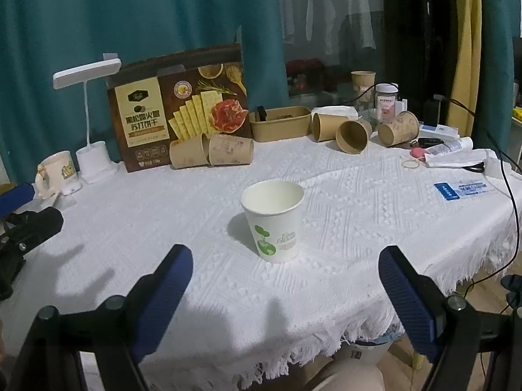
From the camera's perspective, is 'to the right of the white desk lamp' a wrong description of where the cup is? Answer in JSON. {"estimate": "no"}
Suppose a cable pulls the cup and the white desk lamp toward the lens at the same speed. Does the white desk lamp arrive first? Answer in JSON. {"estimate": "no"}
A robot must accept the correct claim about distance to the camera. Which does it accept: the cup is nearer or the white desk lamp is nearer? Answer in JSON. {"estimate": "the cup is nearer"}
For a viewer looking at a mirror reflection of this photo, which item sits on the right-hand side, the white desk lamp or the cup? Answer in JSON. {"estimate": "the white desk lamp"}
